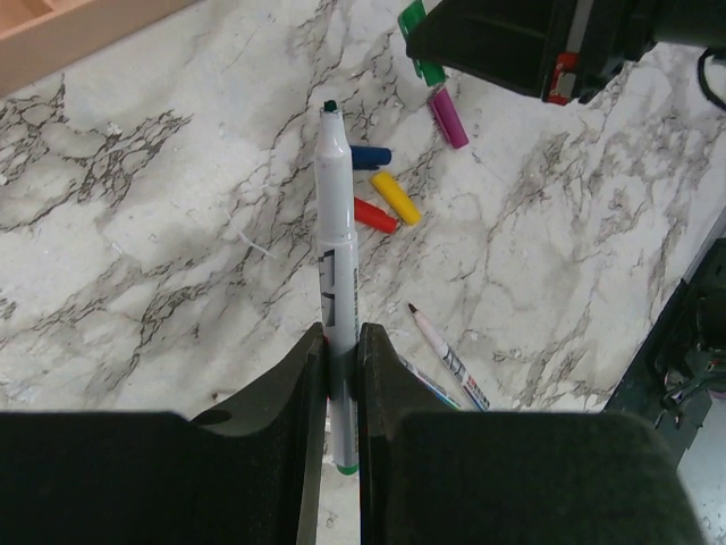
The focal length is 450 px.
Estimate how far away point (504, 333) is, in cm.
33.8
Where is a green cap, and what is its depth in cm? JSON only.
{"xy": [437, 76], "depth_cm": 23.4}
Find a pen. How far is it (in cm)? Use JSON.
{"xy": [336, 233], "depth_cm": 10.4}
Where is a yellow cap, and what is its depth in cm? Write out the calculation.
Position in the image: (383, 182)
Edge pixels: (376, 174), (418, 222)
Apparent size = sqrt((418 - 376)**2 + (222 - 174)**2) = 64 px
Actual size ~ 4.1 cm
Depth = focal length * actual size / apparent size = 450 * 4.1 / 64 = 28.8 cm
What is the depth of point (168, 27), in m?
0.233
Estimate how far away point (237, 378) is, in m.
0.244
